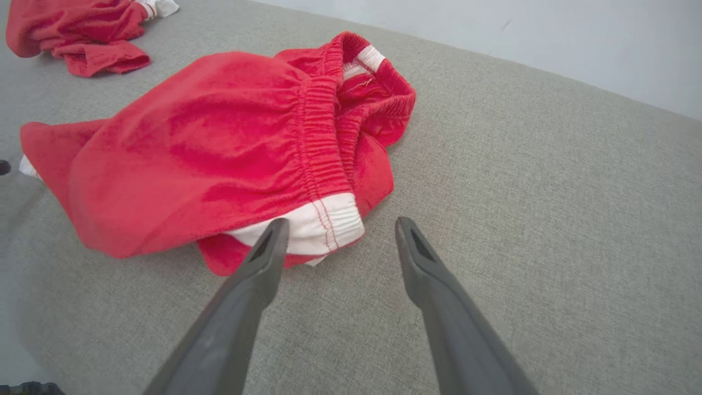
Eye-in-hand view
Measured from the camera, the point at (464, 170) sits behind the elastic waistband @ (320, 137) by 6.5 cm.
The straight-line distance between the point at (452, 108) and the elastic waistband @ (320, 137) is 15.4 cm.
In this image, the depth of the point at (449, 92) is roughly 24.5 cm.
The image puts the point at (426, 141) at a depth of 20.4 cm.
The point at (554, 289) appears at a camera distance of 14.6 cm.
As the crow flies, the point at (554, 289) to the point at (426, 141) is 12.3 cm.
